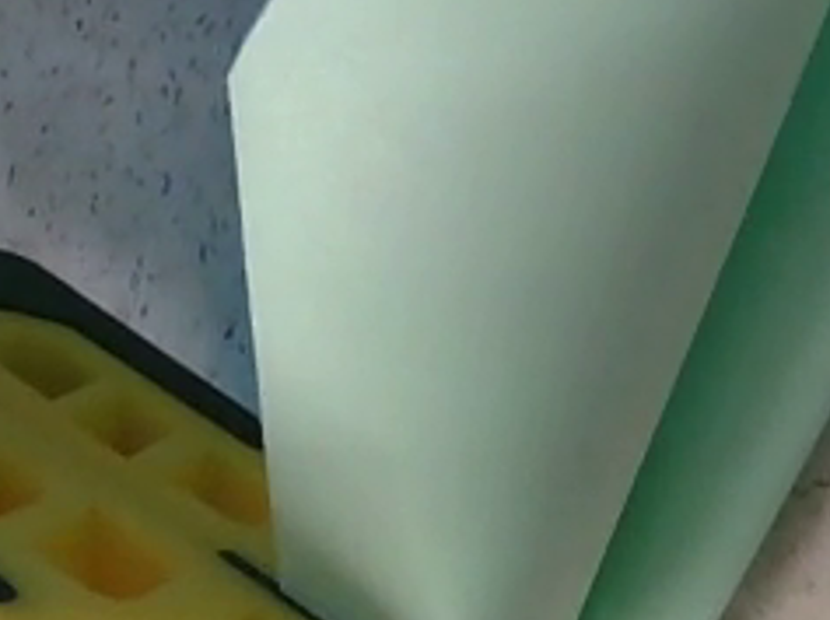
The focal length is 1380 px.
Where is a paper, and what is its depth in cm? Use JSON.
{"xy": [516, 82], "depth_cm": 9.8}
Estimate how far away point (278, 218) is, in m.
0.108
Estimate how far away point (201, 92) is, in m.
0.221
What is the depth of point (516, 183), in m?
0.101
